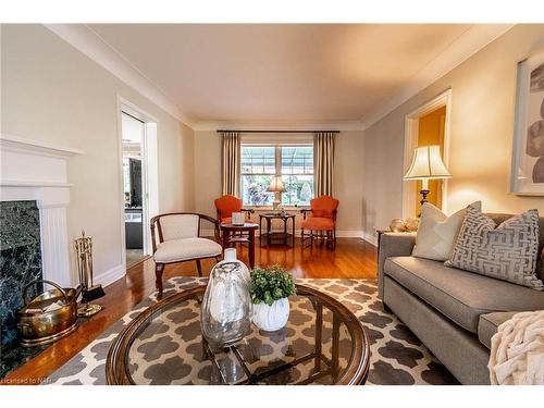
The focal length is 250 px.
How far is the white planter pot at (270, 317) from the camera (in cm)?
106.9
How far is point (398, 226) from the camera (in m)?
2.562
